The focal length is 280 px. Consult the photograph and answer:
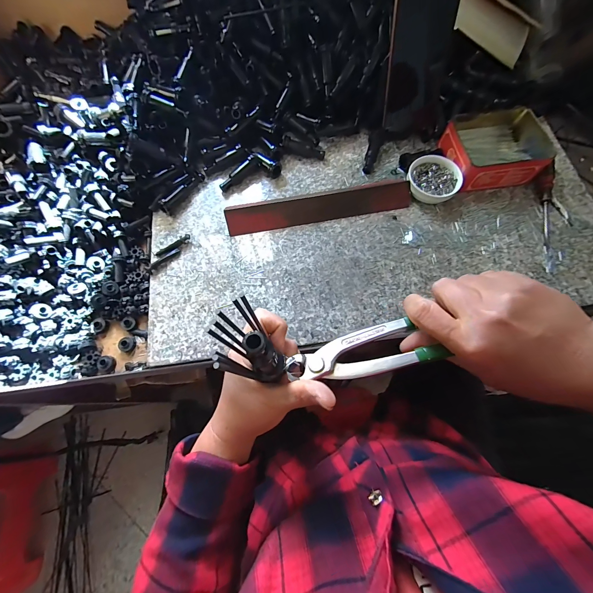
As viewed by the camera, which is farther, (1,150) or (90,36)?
(90,36)

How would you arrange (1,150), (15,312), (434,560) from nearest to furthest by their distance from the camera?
(434,560) → (15,312) → (1,150)

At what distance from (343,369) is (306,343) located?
0.396 ft

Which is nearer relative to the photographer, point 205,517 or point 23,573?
point 205,517

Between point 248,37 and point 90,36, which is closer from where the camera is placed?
point 248,37

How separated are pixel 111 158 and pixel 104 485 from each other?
1.146m

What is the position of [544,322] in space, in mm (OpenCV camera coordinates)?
(158, 17, 179)

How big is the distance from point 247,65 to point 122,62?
19.6 cm

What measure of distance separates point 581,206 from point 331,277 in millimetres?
387

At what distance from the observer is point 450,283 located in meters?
0.220

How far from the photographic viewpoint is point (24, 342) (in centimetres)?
34.3

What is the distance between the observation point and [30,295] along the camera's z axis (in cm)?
35.1

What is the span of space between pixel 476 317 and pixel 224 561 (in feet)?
0.950

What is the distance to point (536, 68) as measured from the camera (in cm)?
50.1

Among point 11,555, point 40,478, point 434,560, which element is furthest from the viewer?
point 40,478

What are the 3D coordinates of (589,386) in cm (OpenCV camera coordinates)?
(18.5, 5.7, 17.8)

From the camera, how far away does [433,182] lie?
40.7 cm

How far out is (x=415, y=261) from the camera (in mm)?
384

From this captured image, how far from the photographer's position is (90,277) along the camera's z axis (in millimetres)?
378

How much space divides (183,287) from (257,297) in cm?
10.1

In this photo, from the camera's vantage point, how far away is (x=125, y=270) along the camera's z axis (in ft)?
1.303

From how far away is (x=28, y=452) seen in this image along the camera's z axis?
0.960 metres

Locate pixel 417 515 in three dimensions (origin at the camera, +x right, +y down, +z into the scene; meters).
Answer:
(0.090, 0.162, 0.208)
